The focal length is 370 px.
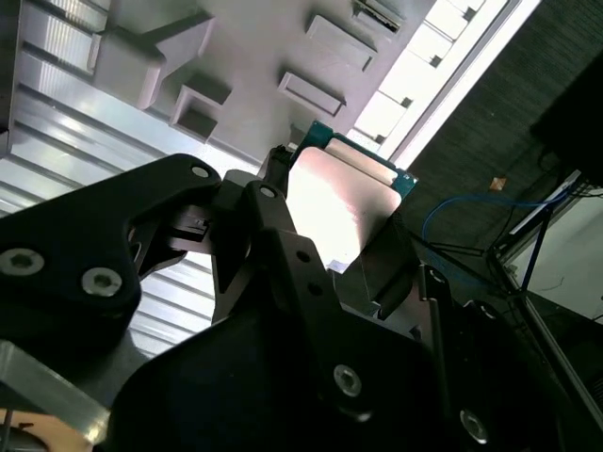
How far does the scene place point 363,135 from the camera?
345 mm

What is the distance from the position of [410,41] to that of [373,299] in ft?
0.807

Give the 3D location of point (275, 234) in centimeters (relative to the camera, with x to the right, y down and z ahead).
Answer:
(-0.6, 0.2, 9.2)

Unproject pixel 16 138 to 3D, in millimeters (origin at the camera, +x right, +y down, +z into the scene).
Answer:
(-277, -83, 359)

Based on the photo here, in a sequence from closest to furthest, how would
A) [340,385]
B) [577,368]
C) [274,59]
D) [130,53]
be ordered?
[340,385]
[130,53]
[274,59]
[577,368]

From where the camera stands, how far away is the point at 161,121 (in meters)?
0.345

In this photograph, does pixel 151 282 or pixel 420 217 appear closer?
pixel 151 282

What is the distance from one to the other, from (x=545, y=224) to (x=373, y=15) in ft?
3.683

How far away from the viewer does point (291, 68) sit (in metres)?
0.306

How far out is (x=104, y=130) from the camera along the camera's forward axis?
0.353 metres

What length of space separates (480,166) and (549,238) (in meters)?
0.336

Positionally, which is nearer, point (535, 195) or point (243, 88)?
point (243, 88)

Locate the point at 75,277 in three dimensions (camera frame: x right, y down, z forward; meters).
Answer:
(-0.038, 0.009, 0.063)

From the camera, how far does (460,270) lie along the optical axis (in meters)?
1.430

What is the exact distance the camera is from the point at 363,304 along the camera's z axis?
160.0cm

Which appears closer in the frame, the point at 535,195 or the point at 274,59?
the point at 274,59

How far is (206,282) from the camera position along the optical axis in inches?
18.10

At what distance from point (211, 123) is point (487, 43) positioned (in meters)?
0.238

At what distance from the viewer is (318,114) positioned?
1.074ft

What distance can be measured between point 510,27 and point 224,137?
252mm

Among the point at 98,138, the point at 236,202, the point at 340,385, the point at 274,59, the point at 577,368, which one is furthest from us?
the point at 577,368

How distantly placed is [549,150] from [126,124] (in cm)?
122.6

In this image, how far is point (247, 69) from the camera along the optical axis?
1.012 feet
